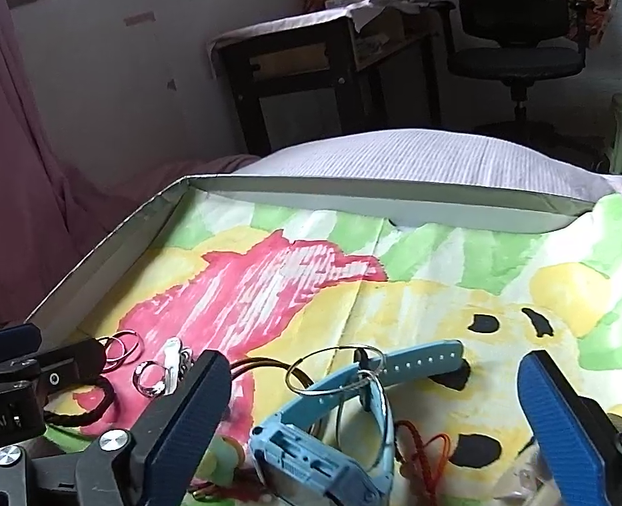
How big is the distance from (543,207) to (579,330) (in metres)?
0.105

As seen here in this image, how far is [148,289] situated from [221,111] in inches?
34.97

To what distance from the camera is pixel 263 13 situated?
3.835 feet

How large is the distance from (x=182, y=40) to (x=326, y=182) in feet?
2.723

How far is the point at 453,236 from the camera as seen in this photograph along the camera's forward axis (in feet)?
0.914

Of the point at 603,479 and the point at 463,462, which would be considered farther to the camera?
the point at 463,462

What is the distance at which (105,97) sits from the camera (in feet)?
2.420

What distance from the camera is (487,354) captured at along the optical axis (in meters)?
0.192

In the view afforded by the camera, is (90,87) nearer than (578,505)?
No

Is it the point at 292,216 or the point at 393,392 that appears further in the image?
the point at 292,216

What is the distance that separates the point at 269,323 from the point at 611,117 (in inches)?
69.43

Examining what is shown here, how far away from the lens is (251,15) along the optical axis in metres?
1.123

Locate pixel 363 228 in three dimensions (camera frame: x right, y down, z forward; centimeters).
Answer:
(3.9, -1.8, 30.1)

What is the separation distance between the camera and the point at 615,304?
18.1 cm

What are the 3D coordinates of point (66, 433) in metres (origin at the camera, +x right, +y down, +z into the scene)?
(-0.122, 0.086, 0.159)

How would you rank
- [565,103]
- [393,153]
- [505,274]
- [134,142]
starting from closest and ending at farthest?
[505,274] → [393,153] → [134,142] → [565,103]

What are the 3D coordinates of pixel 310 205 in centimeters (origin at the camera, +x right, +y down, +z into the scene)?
(-0.1, -3.8, 32.8)

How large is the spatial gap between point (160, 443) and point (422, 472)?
4.58 inches

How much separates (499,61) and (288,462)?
1486 mm

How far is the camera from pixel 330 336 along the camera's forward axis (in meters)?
0.222

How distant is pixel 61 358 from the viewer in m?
0.156

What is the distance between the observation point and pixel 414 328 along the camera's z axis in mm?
216

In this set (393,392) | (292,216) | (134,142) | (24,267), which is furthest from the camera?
(134,142)
